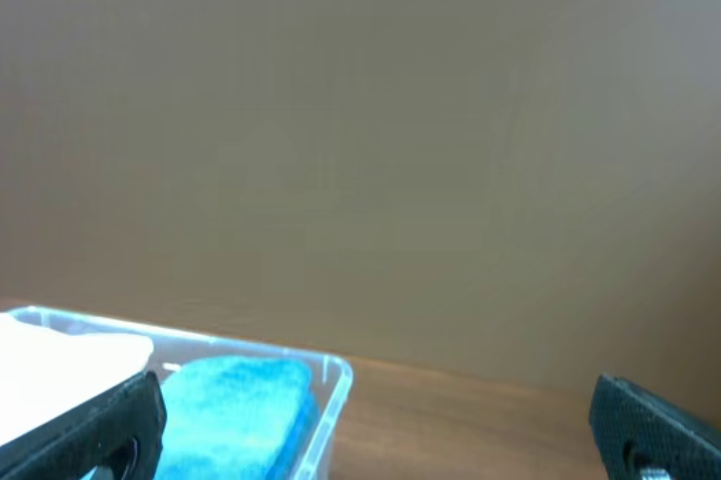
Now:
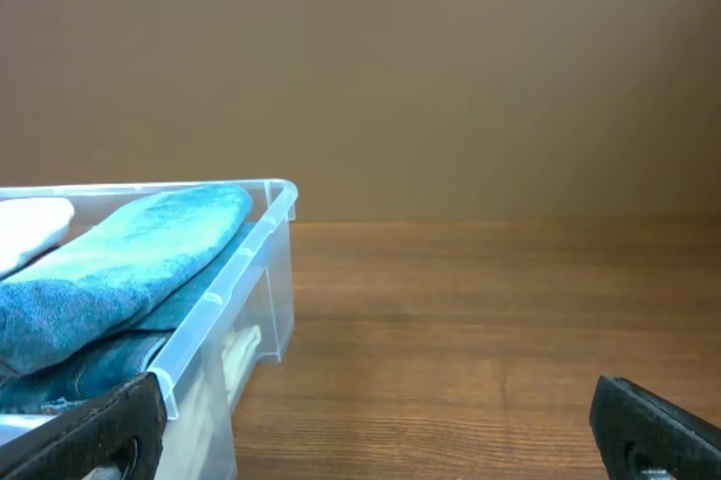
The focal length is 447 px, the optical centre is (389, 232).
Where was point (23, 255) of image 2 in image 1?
hidden
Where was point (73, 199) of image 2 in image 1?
[154, 338]
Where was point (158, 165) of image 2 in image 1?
[222, 281]
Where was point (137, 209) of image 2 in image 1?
[211, 370]
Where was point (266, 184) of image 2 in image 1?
[325, 361]
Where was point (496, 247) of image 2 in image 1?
[522, 422]
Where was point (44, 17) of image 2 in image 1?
[158, 152]
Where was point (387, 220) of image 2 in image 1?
[420, 366]
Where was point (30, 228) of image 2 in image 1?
[117, 369]
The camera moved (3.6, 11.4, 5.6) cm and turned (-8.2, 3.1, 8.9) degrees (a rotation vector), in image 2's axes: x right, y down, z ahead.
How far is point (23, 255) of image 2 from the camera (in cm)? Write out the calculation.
Match in image 1: hidden, so can't triangulate
Estimated depth ≈ 34.9 cm
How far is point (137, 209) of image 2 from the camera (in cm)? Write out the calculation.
Match in image 1: (211, 370)
Lens distortion: small
Without the rotation = (211, 370) rotated by (8.2, -3.1, -8.9) degrees = (208, 332)
Parallax in y = 332 - 209 = 123 px
Pixels from centre = 332 - 232 = 100 px
Depth = (focal length * move down - pixels from centre * move ahead) / parallax = (447 * 11.4 - 100 * 5.6) / 123 = (5095.8 - 560) / 123 = 4535.8 / 123 = 36.9 cm
